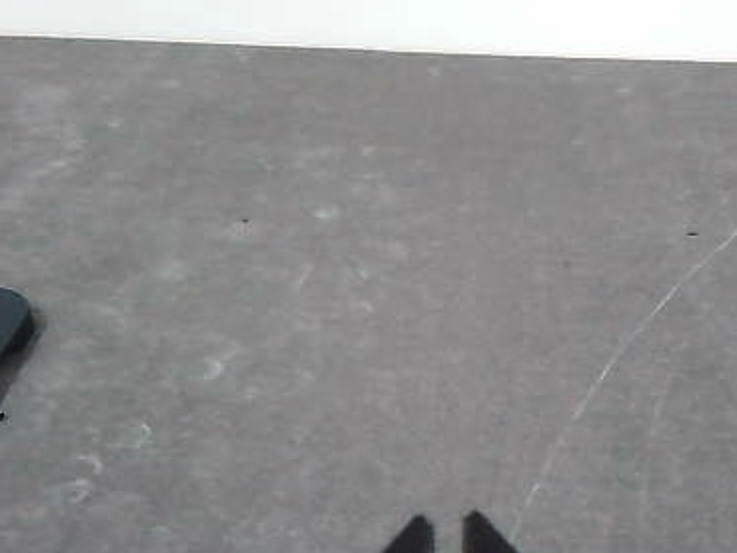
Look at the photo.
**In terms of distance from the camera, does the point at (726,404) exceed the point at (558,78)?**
No.

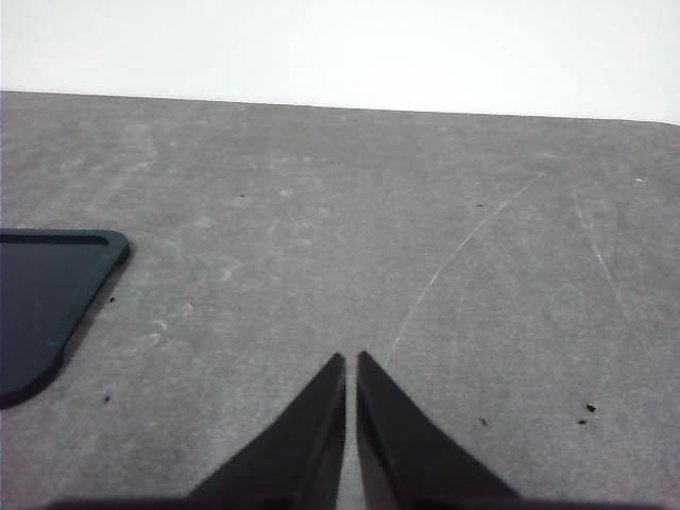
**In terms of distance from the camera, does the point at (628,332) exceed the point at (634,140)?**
No.

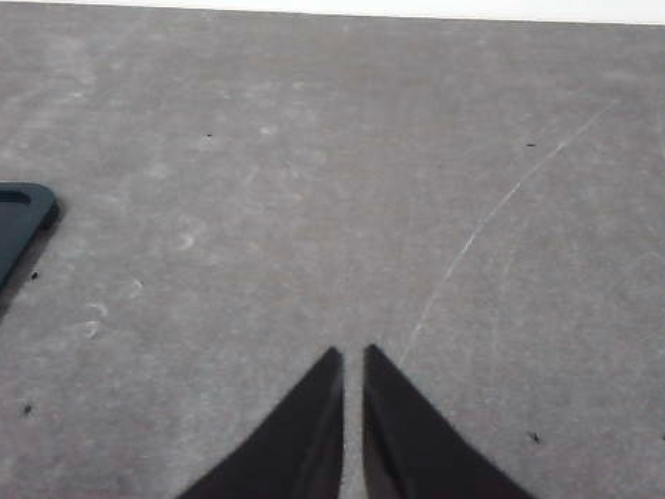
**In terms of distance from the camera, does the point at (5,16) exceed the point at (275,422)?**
Yes.

